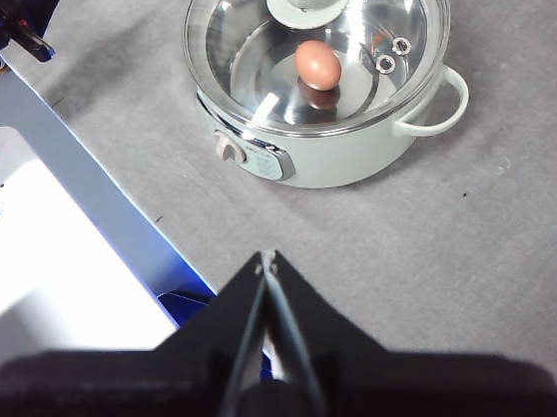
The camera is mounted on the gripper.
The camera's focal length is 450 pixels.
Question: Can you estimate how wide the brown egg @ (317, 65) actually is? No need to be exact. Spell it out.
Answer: Four centimetres.

